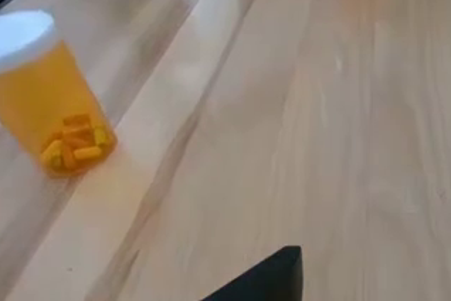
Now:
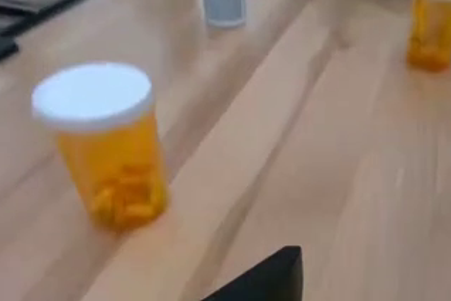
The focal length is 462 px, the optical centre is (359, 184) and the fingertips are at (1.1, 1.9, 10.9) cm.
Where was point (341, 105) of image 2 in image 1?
[274, 26]
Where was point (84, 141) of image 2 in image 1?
out of view
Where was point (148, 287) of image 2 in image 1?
[104, 215]
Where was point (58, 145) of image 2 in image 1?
out of view
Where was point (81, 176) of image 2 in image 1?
[16, 126]
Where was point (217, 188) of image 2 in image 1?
[161, 122]
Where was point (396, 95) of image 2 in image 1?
[328, 6]
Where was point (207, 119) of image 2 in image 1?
[144, 69]
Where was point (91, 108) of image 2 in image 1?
out of view
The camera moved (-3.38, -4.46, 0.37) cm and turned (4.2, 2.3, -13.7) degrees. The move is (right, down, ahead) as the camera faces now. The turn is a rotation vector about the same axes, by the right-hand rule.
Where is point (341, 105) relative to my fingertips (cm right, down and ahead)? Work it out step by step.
Match in image 1: (274, 26)
Lens distortion: small
Corrected for the turn = (274, 26) rotated by (-4.2, -2.3, 13.7) degrees = (292, 44)
Parallax in y = 44 − 105 = -61 px
Pixels from centre = 44 − 184 = -140 px
Depth = (focal length × move down − pixels from centre × move ahead) ÷ parallax = (462 × (-4.46) − (-140) × 0.37) ÷ (-61) = (-2060.52 − (-51.8)) ÷ (-61) = -2008.72 ÷ (-61) = 32.9 cm
Right of the camera = (x − centre x) × depth ÷ focal length = (341 − 359) × 32.9 ÷ 462 = -1.3 cm
Down from the camera = (y − centre y) × depth ÷ focal length = (105 − 184) × 32.9 ÷ 462 = -5.6 cm
From the fingertips = (right, down, depth) − fingertips = (-1.3, -5.6, 32.9) − (1.1, 1.9, 10.9) = (-2.4, -7.5, 22.0) cm
Would closing now pinch that exact spot? no
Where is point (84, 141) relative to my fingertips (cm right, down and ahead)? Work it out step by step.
Match in image 1: out of view, so can't triangulate
Estimated depth ≈ 18.0 cm
Right of the camera = (x − centre x) × depth ÷ focal length = (84 − 359) × 18.0 ÷ 462 = -10.7 cm
Down from the camera = (y − centre y) × depth ÷ focal length = (141 − 184) × 18.0 ÷ 462 = -1.7 cm
From the fingertips = (right, down, depth) − fingertips = (-10.7, -1.7, 18.0) − (1.1, 1.9, 10.9) = (-11.8, -3.6, 7.1) cm
Would closing now pinch that exact spot? no
